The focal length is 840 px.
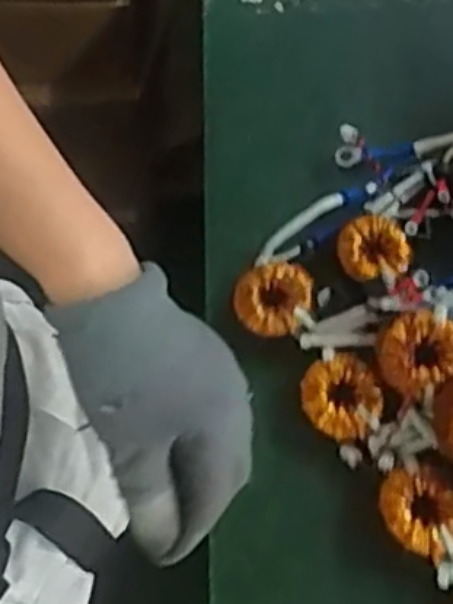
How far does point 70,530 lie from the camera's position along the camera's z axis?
18.50 inches

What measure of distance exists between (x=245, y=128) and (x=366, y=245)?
0.477 ft

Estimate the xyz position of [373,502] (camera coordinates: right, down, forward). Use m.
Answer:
(0.101, 0.135, 0.605)

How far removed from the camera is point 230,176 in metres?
0.665

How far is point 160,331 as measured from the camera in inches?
15.50

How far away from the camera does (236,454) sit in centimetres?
40.8

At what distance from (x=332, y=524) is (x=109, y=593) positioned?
2.762 ft

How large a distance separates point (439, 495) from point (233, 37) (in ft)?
1.403

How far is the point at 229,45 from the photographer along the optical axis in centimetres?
74.3

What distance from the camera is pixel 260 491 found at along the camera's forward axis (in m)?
0.611

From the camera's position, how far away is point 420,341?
1.873 feet

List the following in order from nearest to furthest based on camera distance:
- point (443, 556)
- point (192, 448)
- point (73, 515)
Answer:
point (192, 448) → point (73, 515) → point (443, 556)

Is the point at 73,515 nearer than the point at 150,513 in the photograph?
No

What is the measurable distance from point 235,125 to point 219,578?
1.112 ft

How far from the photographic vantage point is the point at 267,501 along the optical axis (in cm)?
61.0

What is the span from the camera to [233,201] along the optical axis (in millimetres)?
660

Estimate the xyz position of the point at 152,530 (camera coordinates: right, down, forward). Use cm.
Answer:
(-3.3, 10.0, 39.8)

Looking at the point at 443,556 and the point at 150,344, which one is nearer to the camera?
the point at 150,344

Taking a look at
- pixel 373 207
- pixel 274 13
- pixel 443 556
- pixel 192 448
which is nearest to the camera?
pixel 192 448

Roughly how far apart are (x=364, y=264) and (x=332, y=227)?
0.156 feet

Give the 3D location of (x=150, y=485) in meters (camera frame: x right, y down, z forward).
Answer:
(-0.033, 0.079, 0.389)

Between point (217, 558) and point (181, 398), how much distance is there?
0.258m

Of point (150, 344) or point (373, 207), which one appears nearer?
point (150, 344)
